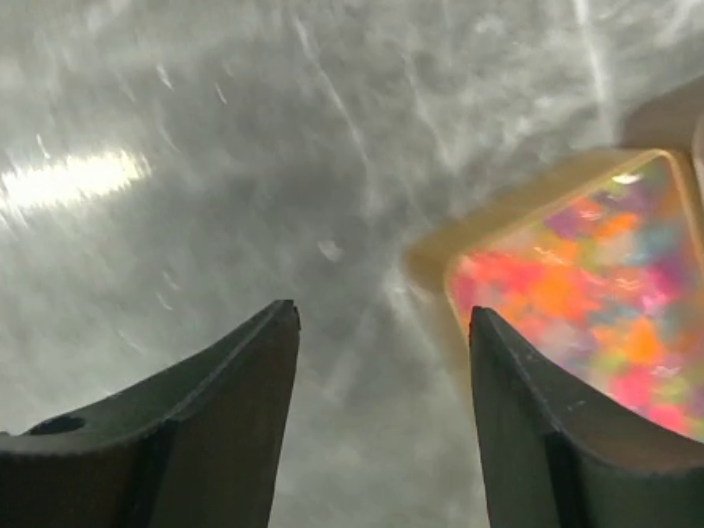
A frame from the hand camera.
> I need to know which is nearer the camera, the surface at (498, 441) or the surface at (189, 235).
The surface at (498, 441), it seems.
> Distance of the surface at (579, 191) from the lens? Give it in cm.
Somewhere near 24 centimetres.
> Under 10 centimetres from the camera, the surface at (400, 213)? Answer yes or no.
No.
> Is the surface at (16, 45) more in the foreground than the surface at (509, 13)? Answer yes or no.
Yes.
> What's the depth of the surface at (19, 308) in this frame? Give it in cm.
It's roughly 24 centimetres from the lens.
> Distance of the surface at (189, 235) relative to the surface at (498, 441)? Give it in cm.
I'd say 17 centimetres.
